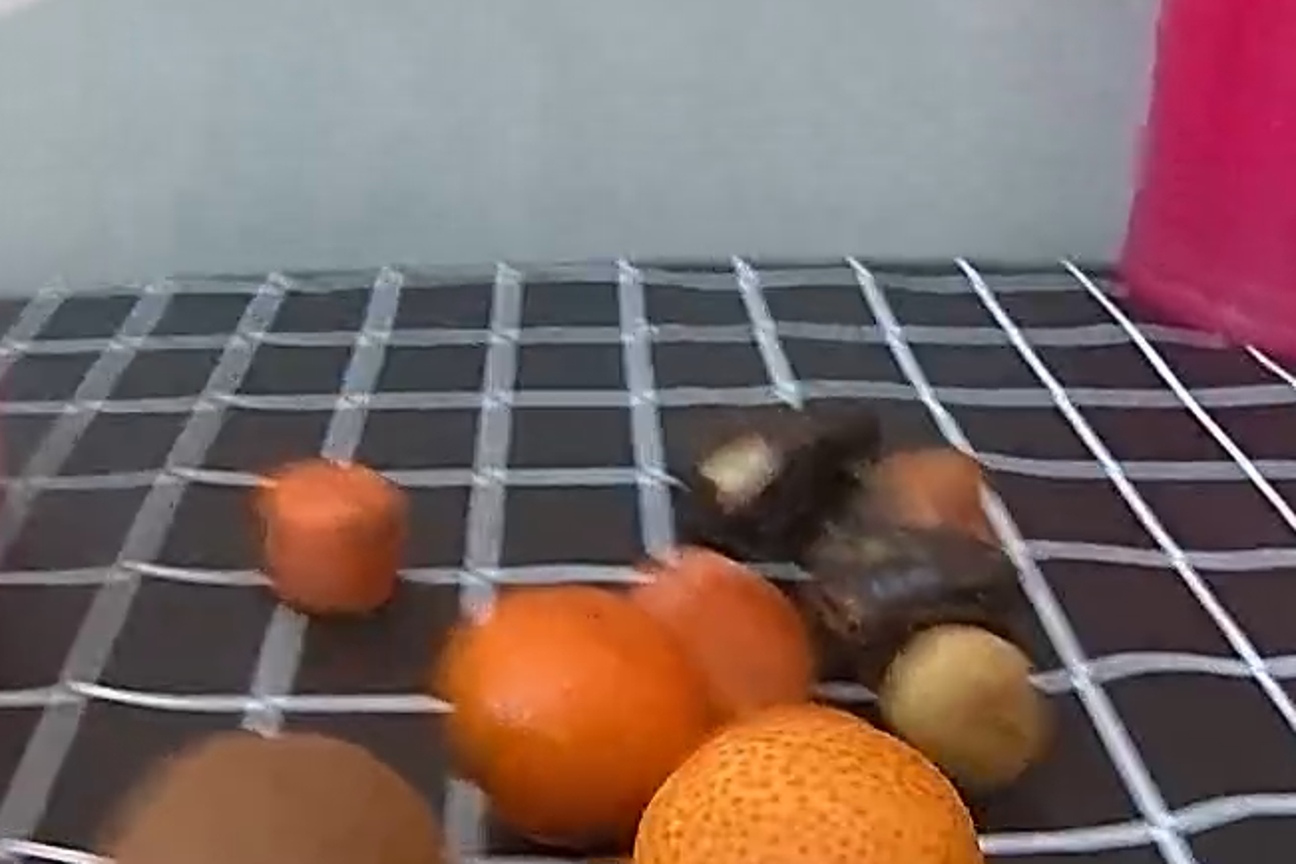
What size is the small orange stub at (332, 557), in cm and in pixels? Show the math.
Physical size ≈ 3.1 cm
Edges: (332, 460), (332, 614)
Size in pixels = 614 − 460 = 154 px
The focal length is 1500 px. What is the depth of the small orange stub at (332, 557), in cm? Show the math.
Depth = focal length × physical size / size in pixels = 1500 × 3.1 / 154 = 30.2 cm
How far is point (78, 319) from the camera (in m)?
0.43
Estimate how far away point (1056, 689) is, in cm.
28.4
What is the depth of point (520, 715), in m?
0.21
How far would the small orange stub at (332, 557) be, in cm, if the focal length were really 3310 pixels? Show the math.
Depth = focal length × physical size / size in pixels = 3310 × 3.1 / 154 = 66.6 cm
